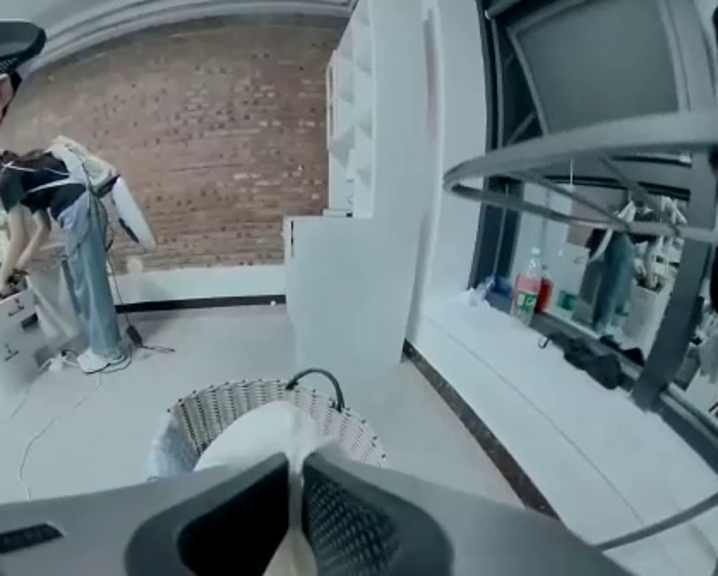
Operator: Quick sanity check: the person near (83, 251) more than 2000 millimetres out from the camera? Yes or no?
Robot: No
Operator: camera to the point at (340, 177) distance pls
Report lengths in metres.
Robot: 1.996 metres
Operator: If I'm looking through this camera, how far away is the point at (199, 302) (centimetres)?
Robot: 204.2 centimetres
